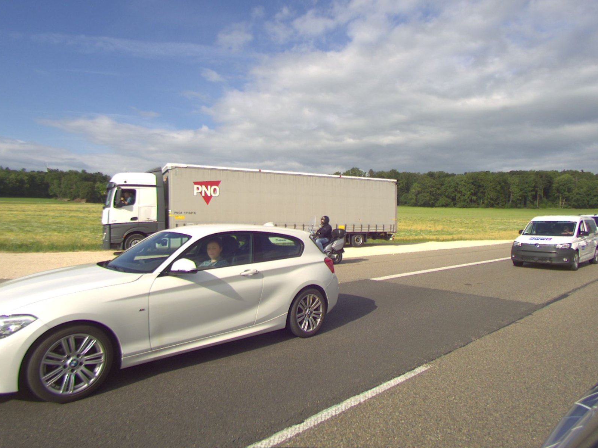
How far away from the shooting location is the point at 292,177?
1986 cm

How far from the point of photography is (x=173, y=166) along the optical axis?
670 inches

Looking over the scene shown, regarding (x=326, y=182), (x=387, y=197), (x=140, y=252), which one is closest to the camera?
(x=140, y=252)

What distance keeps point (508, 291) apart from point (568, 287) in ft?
5.53

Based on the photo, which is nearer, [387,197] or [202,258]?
[202,258]

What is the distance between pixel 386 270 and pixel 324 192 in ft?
32.6

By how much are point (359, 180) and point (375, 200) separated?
1590mm

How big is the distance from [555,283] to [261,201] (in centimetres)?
1305

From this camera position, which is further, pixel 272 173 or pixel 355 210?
pixel 355 210

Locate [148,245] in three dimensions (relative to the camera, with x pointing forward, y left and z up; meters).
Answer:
(4.78, 1.96, -0.27)

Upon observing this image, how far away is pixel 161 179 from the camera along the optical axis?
663 inches

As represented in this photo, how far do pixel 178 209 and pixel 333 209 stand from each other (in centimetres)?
849

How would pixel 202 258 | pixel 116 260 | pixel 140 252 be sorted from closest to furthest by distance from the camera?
pixel 202 258 < pixel 116 260 < pixel 140 252

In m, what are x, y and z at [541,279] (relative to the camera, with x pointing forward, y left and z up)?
(9.78, -6.24, -1.38)

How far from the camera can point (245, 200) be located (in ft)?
61.3

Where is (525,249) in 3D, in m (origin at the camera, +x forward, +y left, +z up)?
(12.49, -7.47, -0.82)

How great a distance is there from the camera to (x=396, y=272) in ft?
35.7

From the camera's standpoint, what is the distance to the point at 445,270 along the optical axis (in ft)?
37.7

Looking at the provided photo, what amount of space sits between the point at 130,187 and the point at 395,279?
40.4 feet

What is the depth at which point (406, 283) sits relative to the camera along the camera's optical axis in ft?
29.4

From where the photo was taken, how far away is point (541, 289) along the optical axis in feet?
27.5

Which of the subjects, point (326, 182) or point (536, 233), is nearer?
point (536, 233)

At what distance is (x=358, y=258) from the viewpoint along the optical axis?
1498 cm
